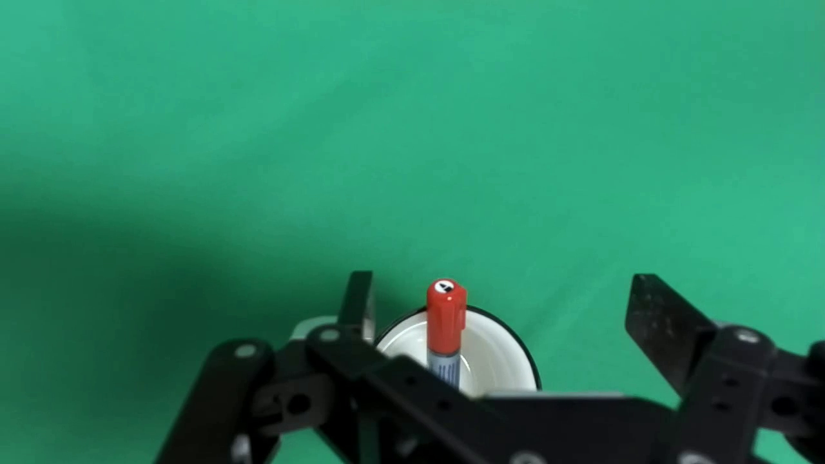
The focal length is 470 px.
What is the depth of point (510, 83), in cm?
38.2
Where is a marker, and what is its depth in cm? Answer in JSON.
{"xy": [445, 292], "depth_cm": 22.1}
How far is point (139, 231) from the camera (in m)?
0.307
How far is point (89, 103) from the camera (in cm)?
32.2
